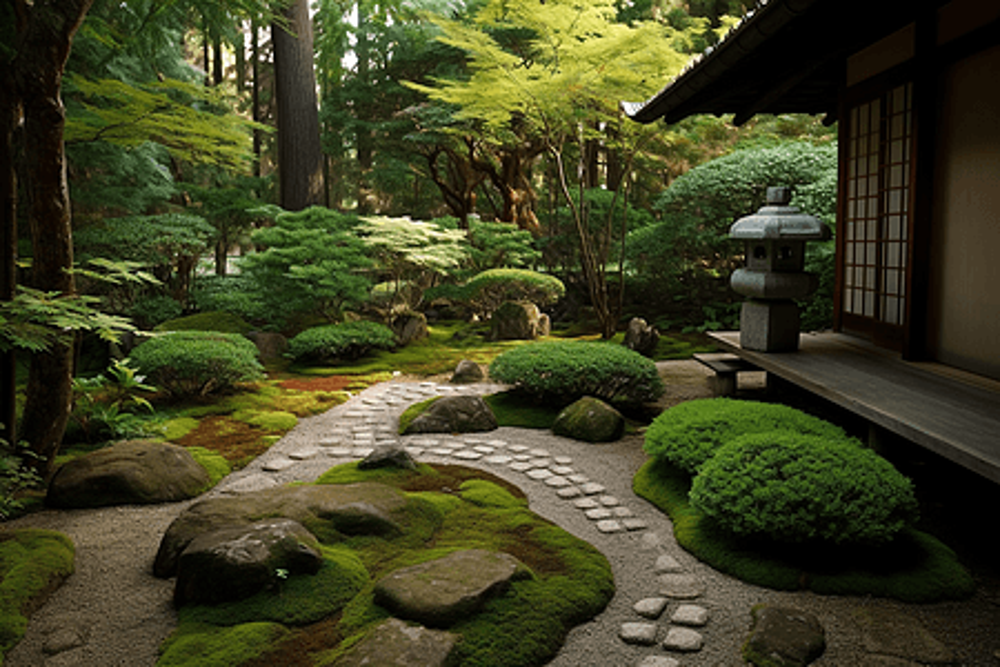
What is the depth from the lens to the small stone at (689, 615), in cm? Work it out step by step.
Edge pixels: (671, 615), (707, 620)
True size across the view: about 19.6 cm
Apparent size = sqrt((707 - 671)^2 + (620 - 615)^2) = 36 px
Focal length: about 700 px
Distance = focal length * true size / apparent size = 700 * 19.6 / 36 = 381.1 cm
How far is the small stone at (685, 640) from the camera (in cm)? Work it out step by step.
Edge pixels: (664, 637), (703, 642)
True size across the view: about 19.6 cm
Apparent size = sqrt((703 - 664)^2 + (642 - 637)^2) = 39 px
Distance = focal length * true size / apparent size = 700 * 19.6 / 39 = 351.8 cm
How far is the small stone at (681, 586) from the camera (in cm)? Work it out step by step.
Edge pixels: (658, 586), (704, 586)
True size across the view: about 27.1 cm
Apparent size = 704 - 658 = 46 px
Distance = focal length * true size / apparent size = 700 * 27.1 / 46 = 412.4 cm
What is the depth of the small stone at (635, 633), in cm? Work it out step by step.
Edge pixels: (618, 631), (656, 635)
True size across the view: about 19.4 cm
Apparent size = sqrt((656 - 618)^2 + (635 - 631)^2) = 38 px
Distance = focal length * true size / apparent size = 700 * 19.4 / 38 = 357.4 cm
